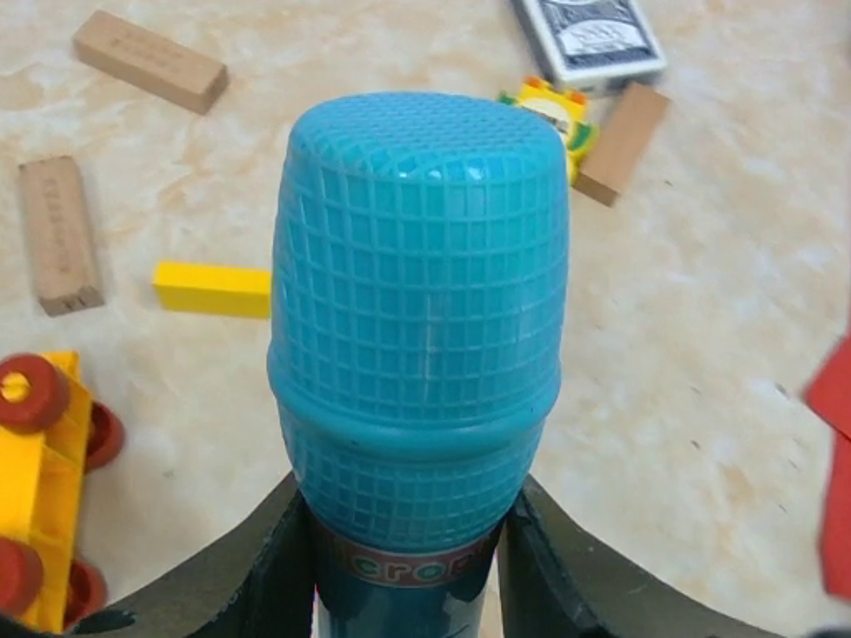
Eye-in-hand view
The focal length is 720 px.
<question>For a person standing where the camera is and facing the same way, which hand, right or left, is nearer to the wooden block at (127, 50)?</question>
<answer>left</answer>
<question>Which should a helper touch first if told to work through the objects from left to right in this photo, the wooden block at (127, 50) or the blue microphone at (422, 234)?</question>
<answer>the wooden block</answer>
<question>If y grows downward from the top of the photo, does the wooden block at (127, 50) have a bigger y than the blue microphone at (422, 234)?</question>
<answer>no</answer>
